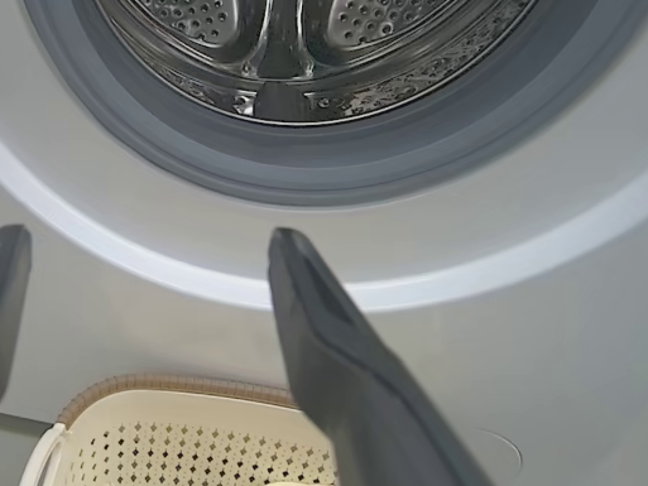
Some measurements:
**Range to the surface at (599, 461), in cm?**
The surface at (599, 461) sits about 54.3cm away.

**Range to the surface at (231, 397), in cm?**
The surface at (231, 397) sits about 48.1cm away.

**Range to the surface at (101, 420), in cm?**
The surface at (101, 420) sits about 45.0cm away.

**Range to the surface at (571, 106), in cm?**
The surface at (571, 106) sits about 36.7cm away.

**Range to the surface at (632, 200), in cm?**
The surface at (632, 200) sits about 39.5cm away.

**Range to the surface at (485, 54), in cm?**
The surface at (485, 54) sits about 37.0cm away.

